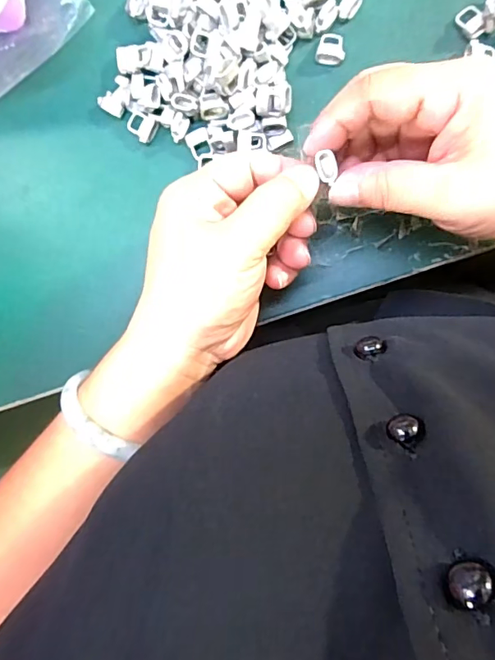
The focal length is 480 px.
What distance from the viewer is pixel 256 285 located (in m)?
0.217

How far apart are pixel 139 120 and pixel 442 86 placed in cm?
17.6

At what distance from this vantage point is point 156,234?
224 millimetres

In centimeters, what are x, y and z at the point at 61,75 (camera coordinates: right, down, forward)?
(-11.5, -15.9, 29.6)

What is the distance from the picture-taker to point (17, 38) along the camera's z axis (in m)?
0.294

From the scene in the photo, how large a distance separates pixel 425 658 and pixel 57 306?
271mm

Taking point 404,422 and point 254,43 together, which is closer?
point 404,422

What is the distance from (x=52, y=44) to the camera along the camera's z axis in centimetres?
29.4

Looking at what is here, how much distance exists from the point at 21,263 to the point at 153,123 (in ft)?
0.396

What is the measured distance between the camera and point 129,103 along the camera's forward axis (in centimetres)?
28.5

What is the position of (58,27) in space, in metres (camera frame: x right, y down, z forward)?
(-0.116, -0.186, 0.292)

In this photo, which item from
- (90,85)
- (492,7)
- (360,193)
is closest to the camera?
(360,193)

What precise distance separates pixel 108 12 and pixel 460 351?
0.283 meters

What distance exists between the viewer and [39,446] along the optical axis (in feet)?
0.831

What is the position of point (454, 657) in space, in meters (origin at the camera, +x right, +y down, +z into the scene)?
(0.043, 0.067, 0.101)

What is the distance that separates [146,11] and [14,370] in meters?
0.233

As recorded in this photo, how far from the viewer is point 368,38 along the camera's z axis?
0.887 feet

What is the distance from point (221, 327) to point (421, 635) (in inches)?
5.55

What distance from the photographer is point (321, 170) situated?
0.222 m

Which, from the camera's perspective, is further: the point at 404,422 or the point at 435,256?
the point at 435,256

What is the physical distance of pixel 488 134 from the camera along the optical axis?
182mm

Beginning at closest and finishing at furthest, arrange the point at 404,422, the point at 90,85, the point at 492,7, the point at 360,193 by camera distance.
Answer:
the point at 404,422 < the point at 360,193 < the point at 492,7 < the point at 90,85
